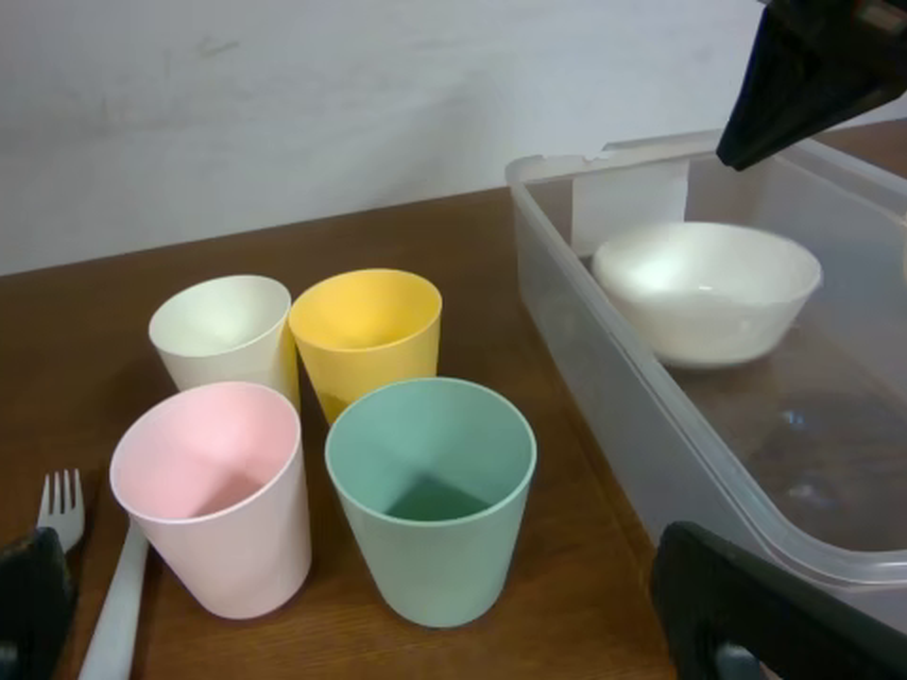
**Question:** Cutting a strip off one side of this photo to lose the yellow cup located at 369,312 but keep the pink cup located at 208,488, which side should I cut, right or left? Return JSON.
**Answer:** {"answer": "right"}

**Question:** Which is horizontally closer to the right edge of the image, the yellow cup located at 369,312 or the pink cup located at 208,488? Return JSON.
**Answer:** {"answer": "the yellow cup"}

